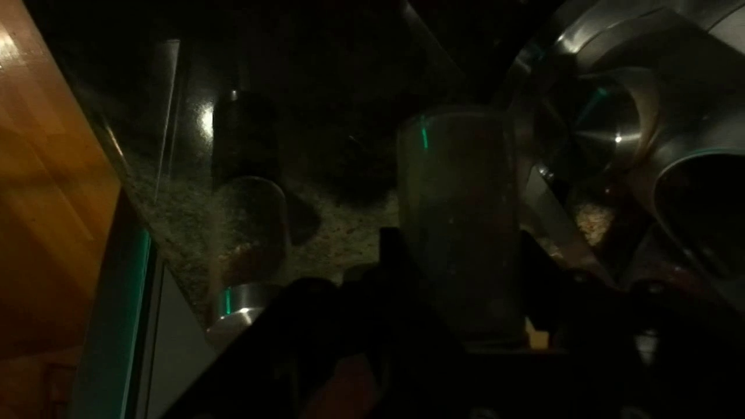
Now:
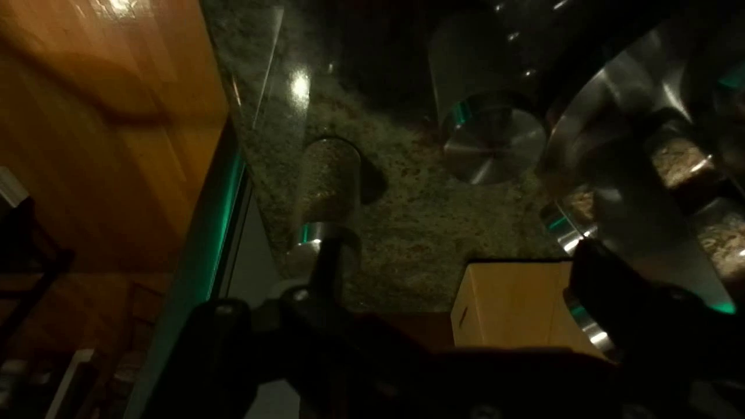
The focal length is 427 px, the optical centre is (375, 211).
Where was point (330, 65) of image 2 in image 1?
[229, 90]
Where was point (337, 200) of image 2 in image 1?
[263, 251]
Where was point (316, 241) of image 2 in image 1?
[243, 310]
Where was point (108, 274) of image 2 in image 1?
[13, 360]
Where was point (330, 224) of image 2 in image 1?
[257, 285]
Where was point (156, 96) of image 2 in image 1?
[42, 151]
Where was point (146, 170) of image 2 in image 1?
[42, 236]
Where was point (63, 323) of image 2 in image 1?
out of view
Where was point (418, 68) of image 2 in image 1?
[336, 82]
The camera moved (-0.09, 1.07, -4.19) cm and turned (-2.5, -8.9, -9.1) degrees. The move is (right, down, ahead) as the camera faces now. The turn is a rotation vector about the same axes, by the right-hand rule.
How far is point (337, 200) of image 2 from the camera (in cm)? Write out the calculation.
Match in image 1: (263, 251)
Lens distortion: small
Corrected for the turn = (263, 251) rotated by (2.5, 8.9, 9.1) degrees = (328, 219)
Disparity in y = 219 − 200 = 19 px
Pixels from centre = 219 − 211 = 8 px
Depth = (focal length × move down − pixels from centre × move ahead) ÷ disparity = (427 × 1.07 − 8 × (-4.19)) ÷ 19 = (456.89 − (-33.52)) ÷ 19 = 490.41 ÷ 19 = 25.8 cm
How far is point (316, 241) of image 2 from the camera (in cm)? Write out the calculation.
Match in image 1: (243, 310)
Lens distortion: small
Corrected for the turn = (243, 310) rotated by (2.5, 8.9, 9.1) degrees = (302, 271)
Disparity in y = 271 − 241 = 30 px
Pixels from centre = 271 − 211 = 60 px
Depth = (focal length × move down − pixels from centre × move ahead) ÷ disparity = (427 × 1.07 − 60 × (-4.19)) ÷ 30 = (456.89 − (-251.4)) ÷ 30 = 708.29 ÷ 30 = 23.6 cm
